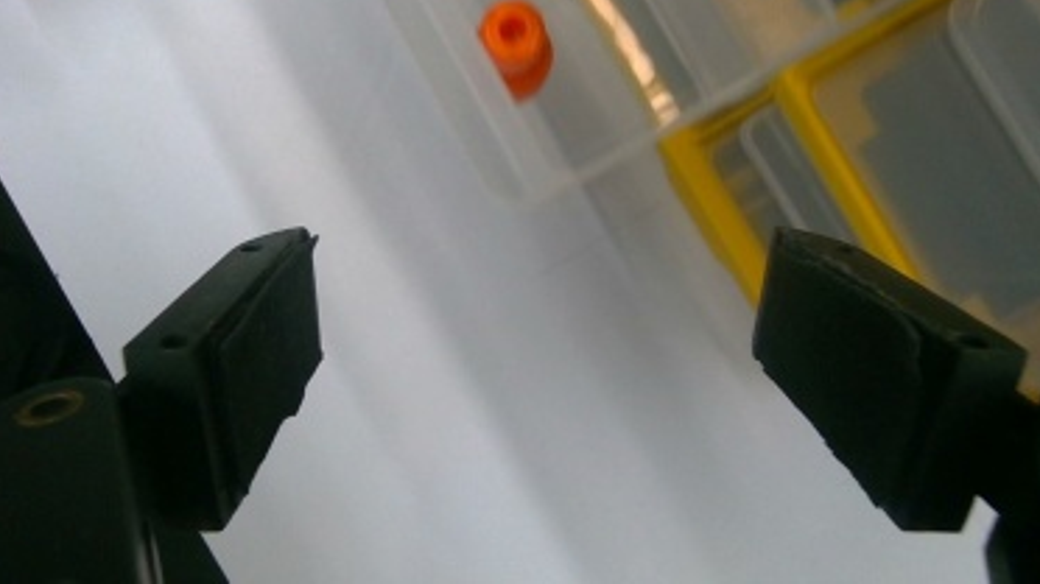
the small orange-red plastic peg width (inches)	1.1
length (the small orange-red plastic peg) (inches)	1.8
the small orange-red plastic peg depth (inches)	10.9
